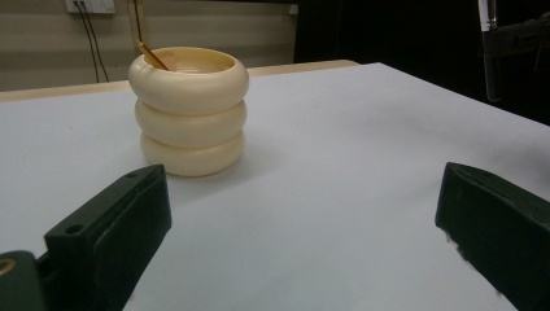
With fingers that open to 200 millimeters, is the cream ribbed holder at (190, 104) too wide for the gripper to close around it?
no
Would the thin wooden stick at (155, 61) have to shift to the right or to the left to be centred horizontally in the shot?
right
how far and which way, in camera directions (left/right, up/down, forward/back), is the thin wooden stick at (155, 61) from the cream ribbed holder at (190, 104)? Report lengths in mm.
left by 26, up by 32, back by 5
